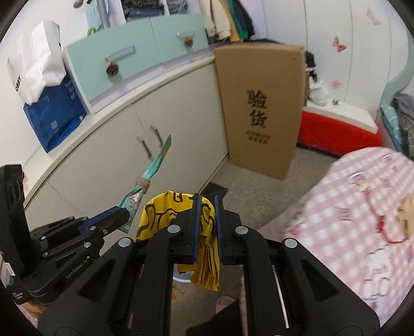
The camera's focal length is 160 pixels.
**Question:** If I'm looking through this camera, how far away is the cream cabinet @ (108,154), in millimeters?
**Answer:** 448 millimeters

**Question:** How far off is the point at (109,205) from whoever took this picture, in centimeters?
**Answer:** 49.0 centimeters

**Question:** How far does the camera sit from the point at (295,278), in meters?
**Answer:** 0.042 meters

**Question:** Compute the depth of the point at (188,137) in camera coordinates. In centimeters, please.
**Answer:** 76.8 centimeters

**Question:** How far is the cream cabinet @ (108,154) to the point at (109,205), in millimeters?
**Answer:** 194 millimeters

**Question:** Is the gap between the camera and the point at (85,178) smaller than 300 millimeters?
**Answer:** no

